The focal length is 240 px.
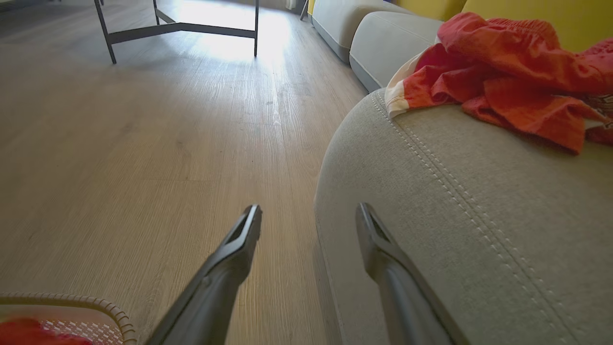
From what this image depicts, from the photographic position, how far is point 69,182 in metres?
0.527

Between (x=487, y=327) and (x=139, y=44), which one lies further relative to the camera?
(x=139, y=44)

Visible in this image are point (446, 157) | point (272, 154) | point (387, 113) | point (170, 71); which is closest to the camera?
point (446, 157)

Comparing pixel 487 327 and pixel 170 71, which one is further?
pixel 170 71

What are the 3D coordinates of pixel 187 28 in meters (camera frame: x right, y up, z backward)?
(-0.626, 0.760, -1.233)

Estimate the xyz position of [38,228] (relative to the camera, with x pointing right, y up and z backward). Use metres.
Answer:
(-0.517, -0.108, -0.435)

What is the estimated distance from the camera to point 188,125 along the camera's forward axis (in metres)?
0.766

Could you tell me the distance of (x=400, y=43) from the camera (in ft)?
2.963

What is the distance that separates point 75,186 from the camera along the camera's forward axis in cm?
52.2

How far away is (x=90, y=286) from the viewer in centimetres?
37.6

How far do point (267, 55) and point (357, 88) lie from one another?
60.1 cm

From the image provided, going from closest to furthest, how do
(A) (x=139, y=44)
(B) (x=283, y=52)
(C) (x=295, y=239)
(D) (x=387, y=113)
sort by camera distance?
1. (D) (x=387, y=113)
2. (C) (x=295, y=239)
3. (A) (x=139, y=44)
4. (B) (x=283, y=52)

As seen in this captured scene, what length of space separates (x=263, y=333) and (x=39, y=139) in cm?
78.2

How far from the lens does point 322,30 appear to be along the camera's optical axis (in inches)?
74.74

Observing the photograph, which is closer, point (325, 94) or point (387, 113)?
point (387, 113)

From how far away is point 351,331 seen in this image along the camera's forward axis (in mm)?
249

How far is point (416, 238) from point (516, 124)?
12.2 cm

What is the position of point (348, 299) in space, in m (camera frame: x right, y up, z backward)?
(0.046, -0.140, -0.260)

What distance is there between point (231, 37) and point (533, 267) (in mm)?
1898

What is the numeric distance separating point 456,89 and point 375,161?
3.90 inches

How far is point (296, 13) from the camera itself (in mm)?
2896

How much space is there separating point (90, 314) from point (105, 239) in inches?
10.65

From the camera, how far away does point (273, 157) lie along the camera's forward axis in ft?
2.322
